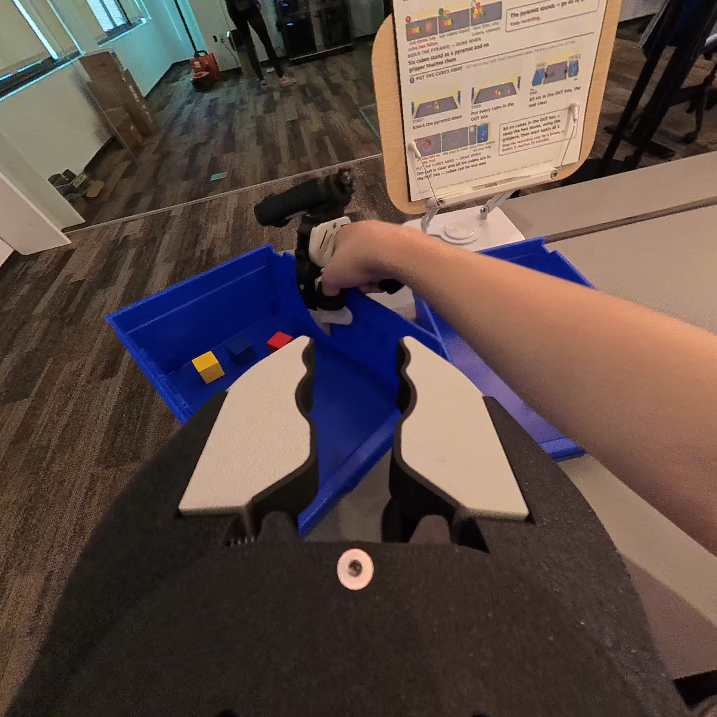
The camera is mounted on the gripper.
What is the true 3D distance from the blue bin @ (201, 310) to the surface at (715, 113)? 373.9 cm
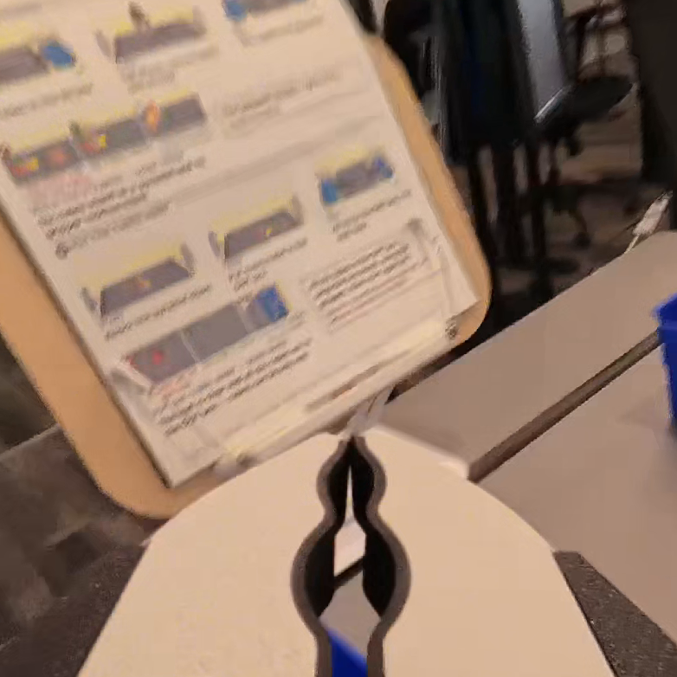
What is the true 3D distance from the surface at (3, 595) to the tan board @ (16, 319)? 175.3 cm
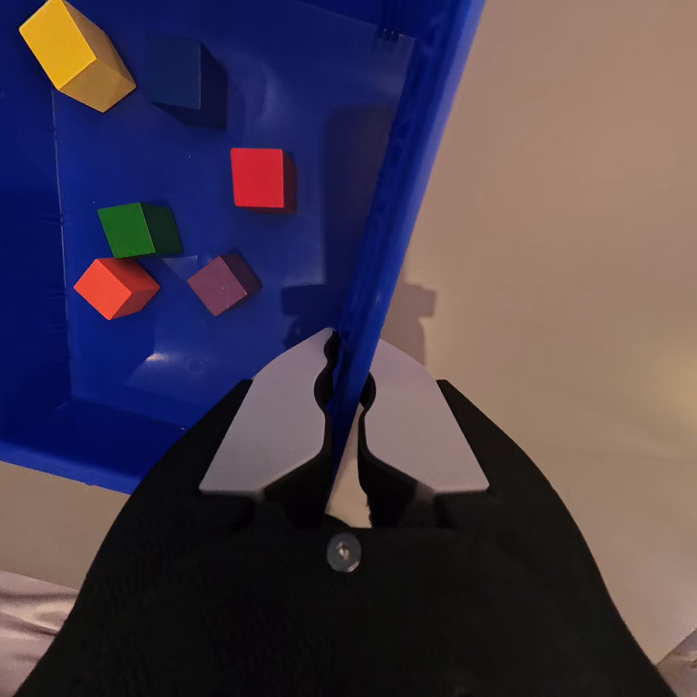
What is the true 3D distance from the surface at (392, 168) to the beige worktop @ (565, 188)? 11.4 cm
